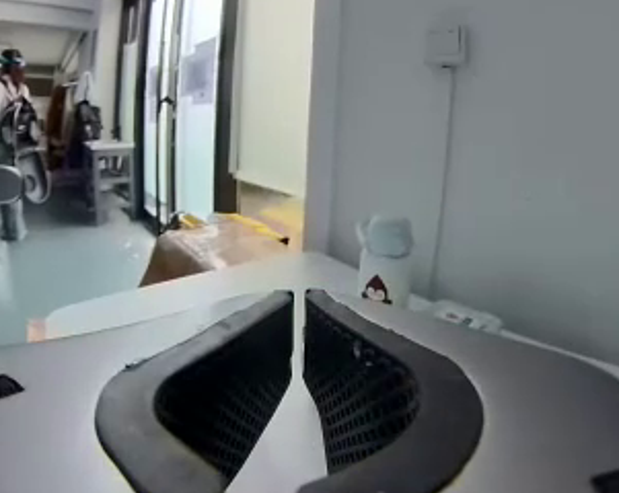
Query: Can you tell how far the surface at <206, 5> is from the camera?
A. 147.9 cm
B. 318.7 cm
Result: A
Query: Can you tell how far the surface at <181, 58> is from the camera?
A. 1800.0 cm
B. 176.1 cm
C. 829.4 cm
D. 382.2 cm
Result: B
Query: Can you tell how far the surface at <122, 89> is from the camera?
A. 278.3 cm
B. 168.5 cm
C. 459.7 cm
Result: A
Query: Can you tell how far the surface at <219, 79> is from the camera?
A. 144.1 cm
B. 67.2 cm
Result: A
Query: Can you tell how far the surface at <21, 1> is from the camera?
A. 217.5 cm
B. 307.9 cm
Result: A
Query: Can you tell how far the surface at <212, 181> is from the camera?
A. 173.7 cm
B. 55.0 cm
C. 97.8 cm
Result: A
